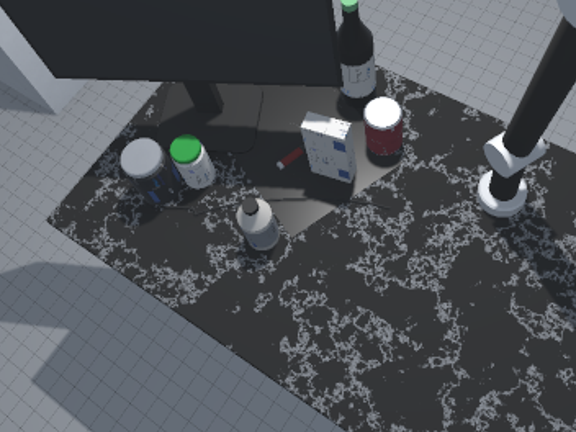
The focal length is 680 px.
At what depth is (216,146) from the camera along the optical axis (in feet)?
4.70

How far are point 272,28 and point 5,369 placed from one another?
137.7 cm

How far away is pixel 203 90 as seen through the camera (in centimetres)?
138.6

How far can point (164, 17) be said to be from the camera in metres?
1.16

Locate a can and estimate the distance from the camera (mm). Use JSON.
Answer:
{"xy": [383, 125], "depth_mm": 1280}

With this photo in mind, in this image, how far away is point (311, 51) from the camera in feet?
3.92

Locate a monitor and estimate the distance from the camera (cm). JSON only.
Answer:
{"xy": [175, 22], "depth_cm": 116.7}

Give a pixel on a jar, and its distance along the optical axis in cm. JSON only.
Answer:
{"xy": [151, 171], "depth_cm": 128.6}

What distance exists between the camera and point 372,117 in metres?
1.29

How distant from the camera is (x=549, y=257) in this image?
1.25m

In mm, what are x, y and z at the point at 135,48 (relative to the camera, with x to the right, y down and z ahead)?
(-289, -318, 1259)

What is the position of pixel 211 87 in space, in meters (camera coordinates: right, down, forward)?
(-0.157, -0.266, 1.379)

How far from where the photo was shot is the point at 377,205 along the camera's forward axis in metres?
1.33

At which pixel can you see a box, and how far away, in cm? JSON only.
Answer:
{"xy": [329, 146], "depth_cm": 125.0}

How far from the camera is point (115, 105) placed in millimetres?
2318
